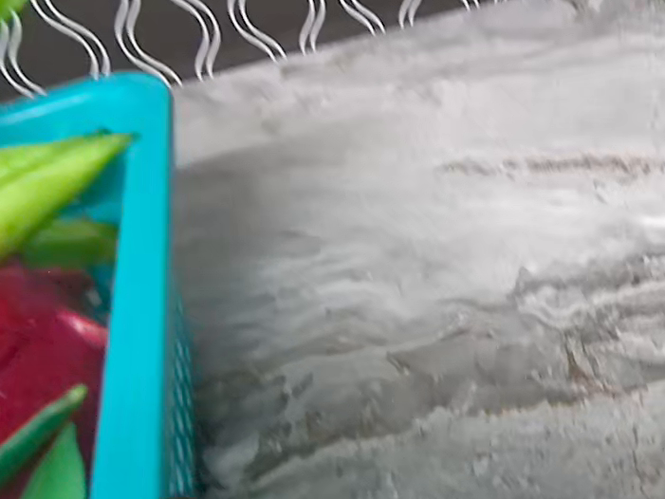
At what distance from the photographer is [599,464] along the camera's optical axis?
222 mm

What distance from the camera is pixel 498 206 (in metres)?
0.332

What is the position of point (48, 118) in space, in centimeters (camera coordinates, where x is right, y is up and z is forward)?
(-10.2, 4.9, 28.4)

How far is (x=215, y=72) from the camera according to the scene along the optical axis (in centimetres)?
54.6

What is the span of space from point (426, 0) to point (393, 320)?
0.309 m

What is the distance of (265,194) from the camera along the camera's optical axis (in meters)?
0.397

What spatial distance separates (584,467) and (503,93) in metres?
0.256

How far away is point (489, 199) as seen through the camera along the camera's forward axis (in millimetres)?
337

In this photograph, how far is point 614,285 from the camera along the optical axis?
0.273 meters

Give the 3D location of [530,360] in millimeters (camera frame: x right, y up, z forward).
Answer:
(82, -44, 261)

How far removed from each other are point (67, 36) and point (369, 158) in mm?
267

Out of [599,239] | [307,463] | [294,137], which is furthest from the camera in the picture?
[294,137]

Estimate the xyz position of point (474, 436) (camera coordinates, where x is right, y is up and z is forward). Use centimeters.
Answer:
(5.5, -6.7, 24.7)

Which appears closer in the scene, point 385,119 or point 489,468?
point 489,468

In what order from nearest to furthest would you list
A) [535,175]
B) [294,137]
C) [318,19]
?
1. [535,175]
2. [294,137]
3. [318,19]

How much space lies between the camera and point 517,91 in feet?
1.336

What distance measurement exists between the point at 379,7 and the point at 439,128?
0.535 feet

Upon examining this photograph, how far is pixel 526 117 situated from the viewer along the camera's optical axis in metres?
0.386

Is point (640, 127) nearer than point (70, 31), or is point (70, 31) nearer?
point (640, 127)

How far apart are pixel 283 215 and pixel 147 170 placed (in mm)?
136

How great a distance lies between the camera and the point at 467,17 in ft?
1.653

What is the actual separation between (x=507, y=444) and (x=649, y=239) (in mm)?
121

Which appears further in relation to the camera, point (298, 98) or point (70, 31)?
point (70, 31)
